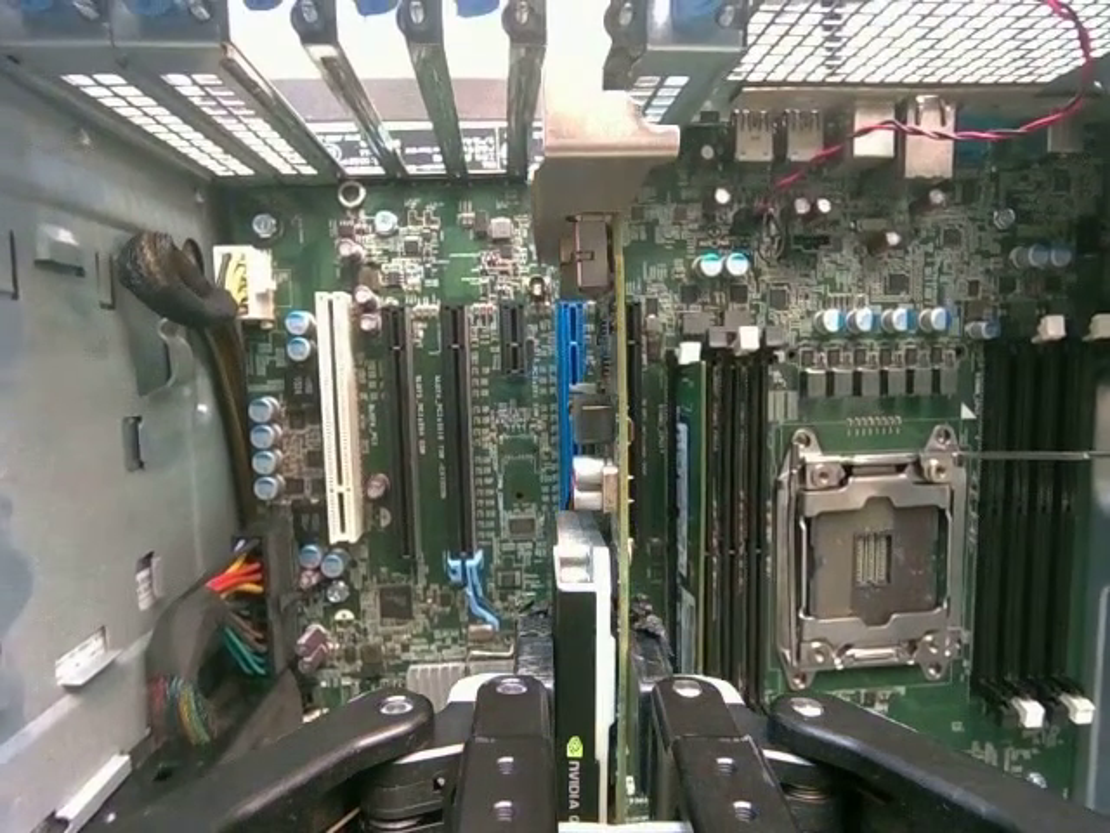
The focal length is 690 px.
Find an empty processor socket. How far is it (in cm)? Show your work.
Position in the image: (868, 556)
Edge pixels: (870, 453), (870, 665)
Span in the image = 665 - 453 = 212 px
Physical span ≈ 8.3 cm
Depth = focal length · physical span / span in the image = 690 · 8.3 / 212 = 27.0 cm
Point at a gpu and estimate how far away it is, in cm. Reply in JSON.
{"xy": [585, 669], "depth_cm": 12.5}
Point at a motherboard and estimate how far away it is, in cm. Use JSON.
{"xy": [503, 488], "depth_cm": 25.1}
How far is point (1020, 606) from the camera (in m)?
0.269
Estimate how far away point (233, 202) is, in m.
0.234
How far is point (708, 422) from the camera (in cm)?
25.1
